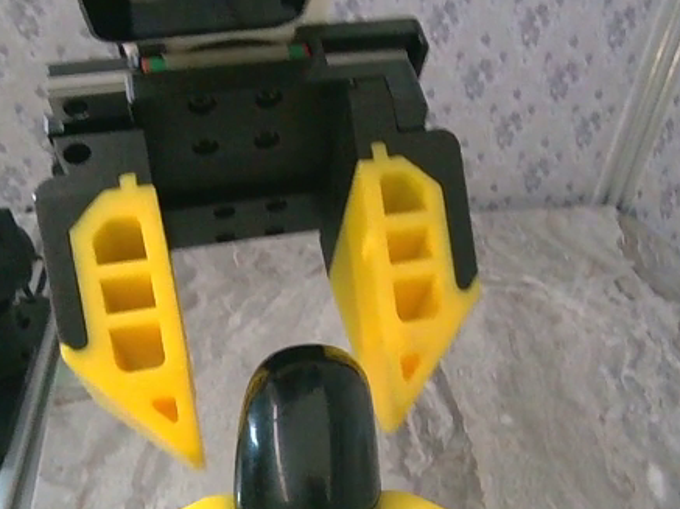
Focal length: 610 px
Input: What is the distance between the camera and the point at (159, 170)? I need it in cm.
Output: Approximately 16.2 cm.
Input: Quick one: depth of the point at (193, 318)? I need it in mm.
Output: Approximately 582 mm.
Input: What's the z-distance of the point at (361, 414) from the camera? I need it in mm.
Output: Approximately 83 mm.
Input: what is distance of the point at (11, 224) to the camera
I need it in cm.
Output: Approximately 44.4 cm.
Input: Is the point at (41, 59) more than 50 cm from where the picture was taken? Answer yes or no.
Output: Yes.
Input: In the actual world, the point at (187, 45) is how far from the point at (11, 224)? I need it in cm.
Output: Approximately 36.1 cm.
